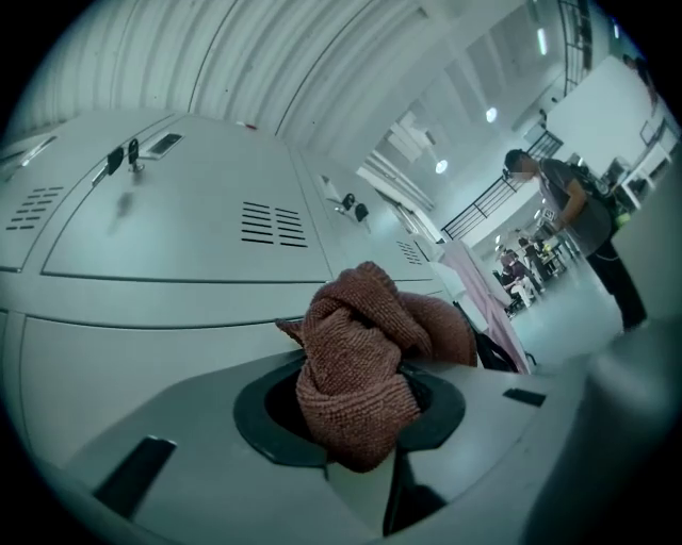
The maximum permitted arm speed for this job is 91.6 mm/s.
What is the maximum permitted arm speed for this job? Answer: The maximum permitted arm speed is 91.6 mm/s.
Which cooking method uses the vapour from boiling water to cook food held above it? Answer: Steaming
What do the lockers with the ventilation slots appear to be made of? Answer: Painted metal
Is the distance from the camera to point 386,177 greater than the distance to point 310,161? True or false? Answer: true
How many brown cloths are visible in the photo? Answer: One
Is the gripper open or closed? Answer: Partly open, around the cloth
Tell me the distance from the camera to the cloth near 362,363. (in inches) Just the number. Answer: 2.5
Tell me the distance from the viewpoint to point 294,221. (in inches) Just the number. Answer: 7.0
